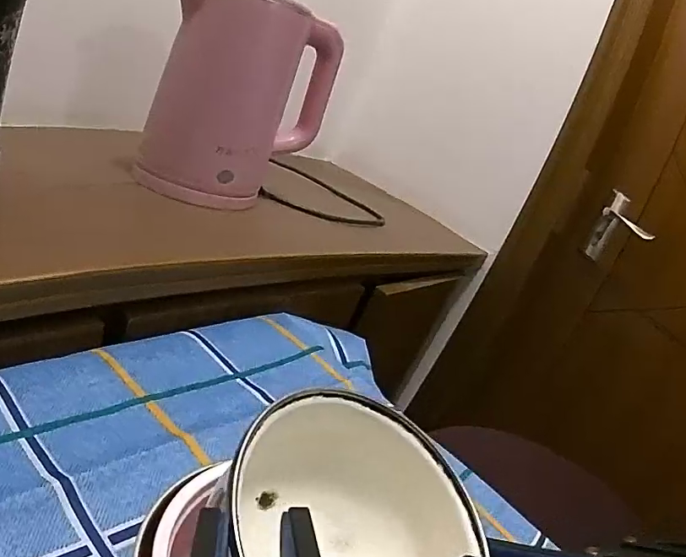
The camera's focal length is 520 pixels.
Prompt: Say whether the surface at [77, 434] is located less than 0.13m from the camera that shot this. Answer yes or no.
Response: No.

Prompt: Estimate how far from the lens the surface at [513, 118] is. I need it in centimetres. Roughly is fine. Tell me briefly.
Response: The distance from the camera to the surface at [513, 118] is 87cm.

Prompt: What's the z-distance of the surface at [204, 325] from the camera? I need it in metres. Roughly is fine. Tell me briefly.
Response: The camera sees the surface at [204, 325] at a depth of 0.43m.

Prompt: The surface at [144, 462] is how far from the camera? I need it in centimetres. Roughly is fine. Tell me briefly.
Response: The camera is separated from the surface at [144, 462] by 24cm.

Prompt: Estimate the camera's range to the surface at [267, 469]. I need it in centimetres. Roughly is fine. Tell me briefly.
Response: The surface at [267, 469] has a depth from the camera of 17cm.

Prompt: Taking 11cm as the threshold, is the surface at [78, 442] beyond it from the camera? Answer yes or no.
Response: Yes.

